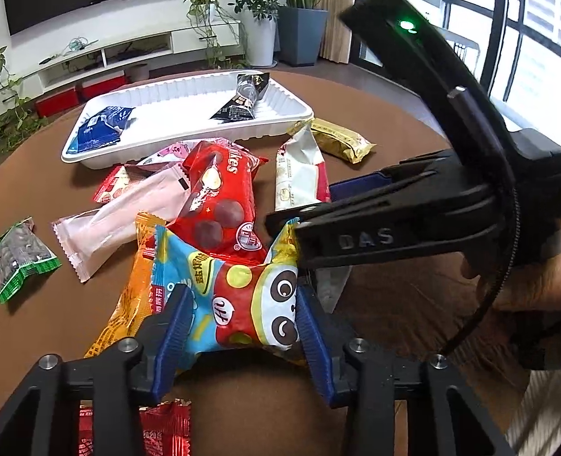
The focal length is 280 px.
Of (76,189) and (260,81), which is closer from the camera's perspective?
(76,189)

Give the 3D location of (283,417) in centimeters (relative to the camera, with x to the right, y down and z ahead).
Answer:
(0.6, 11.1, 13.5)

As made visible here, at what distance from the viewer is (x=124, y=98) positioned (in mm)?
372

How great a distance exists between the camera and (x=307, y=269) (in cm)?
12.6

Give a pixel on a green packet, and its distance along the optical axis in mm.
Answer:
(22, 257), 162 mm

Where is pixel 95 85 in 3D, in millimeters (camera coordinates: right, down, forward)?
(-1556, -1250, 1749)

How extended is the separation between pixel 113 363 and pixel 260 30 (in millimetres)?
2515

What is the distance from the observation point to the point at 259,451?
0.12 metres

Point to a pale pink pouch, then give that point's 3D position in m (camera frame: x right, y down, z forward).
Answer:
[126,221], at (-0.123, -0.005, 0.197)

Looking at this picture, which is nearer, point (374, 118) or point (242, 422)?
point (242, 422)

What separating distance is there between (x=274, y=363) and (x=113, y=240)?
15.3 centimetres

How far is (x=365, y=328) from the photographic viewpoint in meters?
0.17

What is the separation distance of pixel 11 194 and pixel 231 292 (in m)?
0.35

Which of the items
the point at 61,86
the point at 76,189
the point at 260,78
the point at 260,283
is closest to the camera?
the point at 260,283

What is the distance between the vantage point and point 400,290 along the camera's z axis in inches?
7.78

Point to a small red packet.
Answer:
(162, 437)

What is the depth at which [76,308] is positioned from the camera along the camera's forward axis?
0.532 feet

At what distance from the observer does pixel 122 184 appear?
23.5 cm

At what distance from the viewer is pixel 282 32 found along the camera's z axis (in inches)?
79.89

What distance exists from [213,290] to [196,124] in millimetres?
286

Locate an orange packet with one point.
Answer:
(126, 311)
